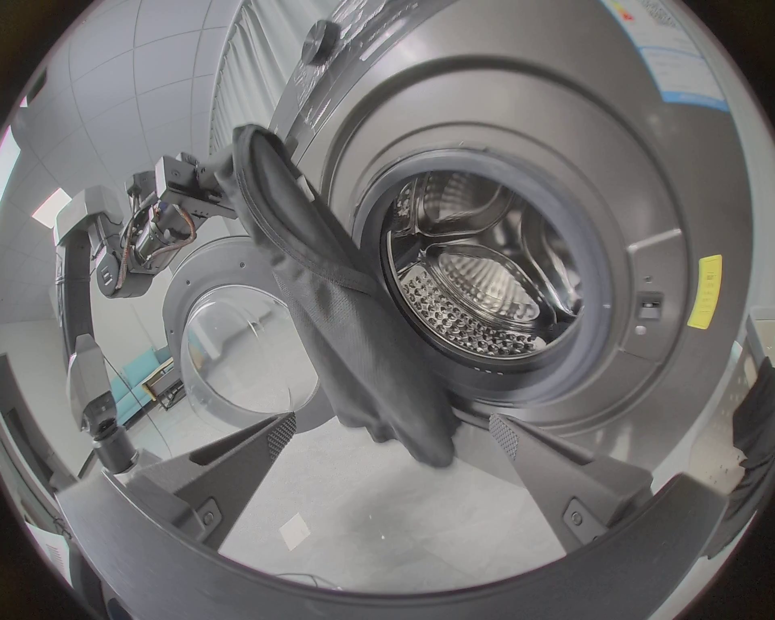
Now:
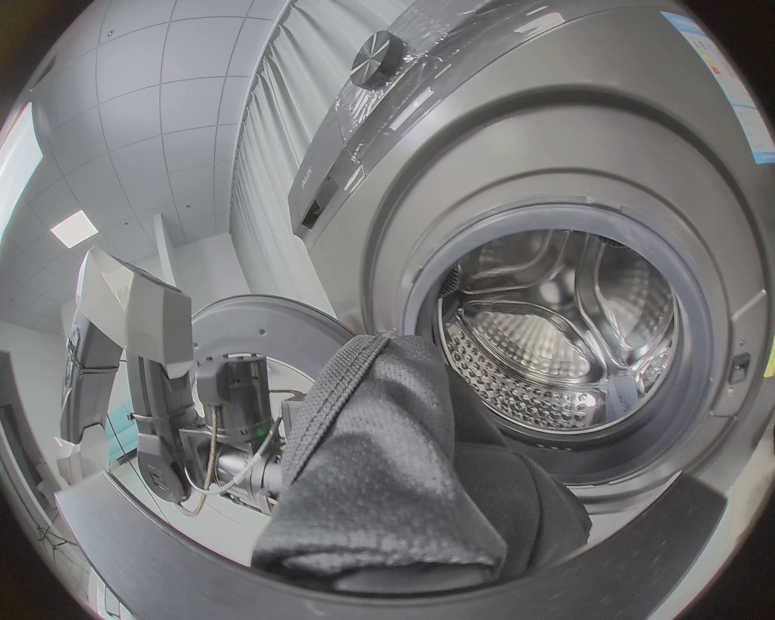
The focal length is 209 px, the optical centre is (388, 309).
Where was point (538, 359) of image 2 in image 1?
[489, 299]
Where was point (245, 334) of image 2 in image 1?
[227, 269]
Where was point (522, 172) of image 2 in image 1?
[420, 127]
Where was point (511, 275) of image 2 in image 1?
[466, 221]
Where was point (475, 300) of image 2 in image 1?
[436, 243]
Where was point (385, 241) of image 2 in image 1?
[334, 185]
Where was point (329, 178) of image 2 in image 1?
[290, 135]
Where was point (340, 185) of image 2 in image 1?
[299, 141]
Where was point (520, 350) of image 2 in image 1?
[474, 289]
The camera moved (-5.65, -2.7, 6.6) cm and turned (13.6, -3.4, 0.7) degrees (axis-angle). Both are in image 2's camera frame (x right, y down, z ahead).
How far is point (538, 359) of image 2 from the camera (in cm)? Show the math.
In image 1: (489, 299)
Lens distortion: too large to triangulate
Depth by eye ≈ 42.8 cm
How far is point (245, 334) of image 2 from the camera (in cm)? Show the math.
In image 1: (227, 269)
Lens distortion: too large to triangulate
Depth by eye ≈ 26.8 cm
